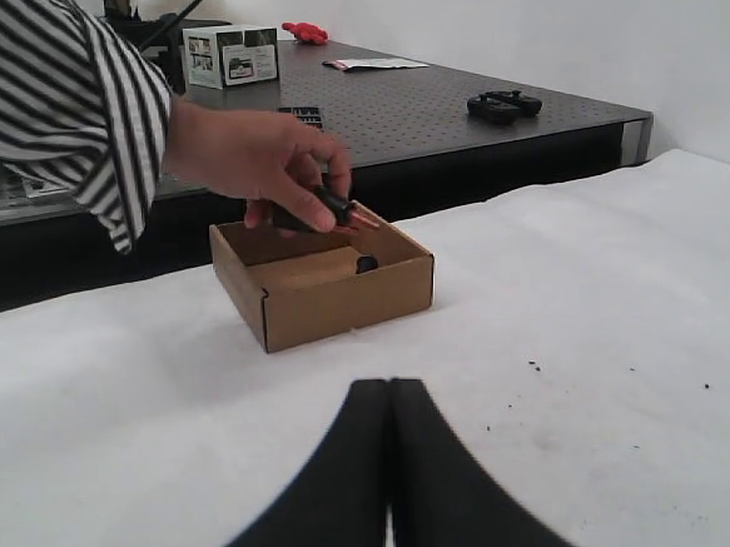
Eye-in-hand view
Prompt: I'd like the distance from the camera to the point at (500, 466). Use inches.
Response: 14.3 inches.

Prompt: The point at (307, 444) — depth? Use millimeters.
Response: Approximately 381 millimeters.

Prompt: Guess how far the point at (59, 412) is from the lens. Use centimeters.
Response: Close to 41.2 centimeters.

